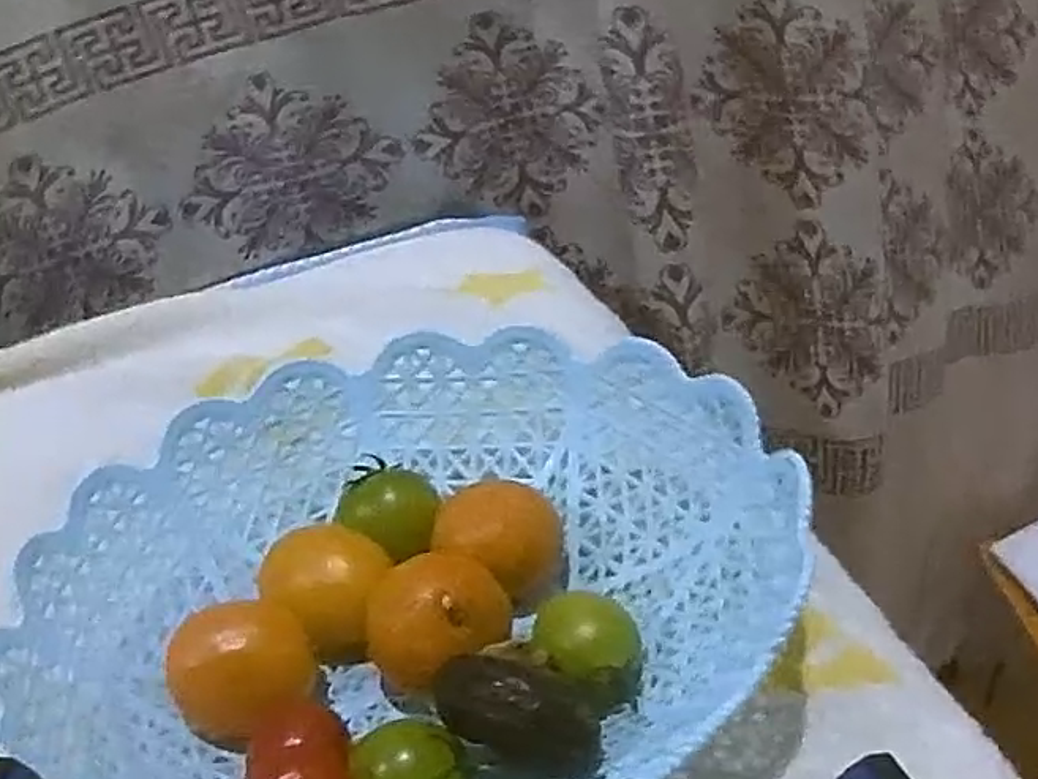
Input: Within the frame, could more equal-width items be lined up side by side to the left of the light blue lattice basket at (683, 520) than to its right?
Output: Yes.
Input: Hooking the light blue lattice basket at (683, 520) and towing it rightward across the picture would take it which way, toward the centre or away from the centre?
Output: Away from the centre.
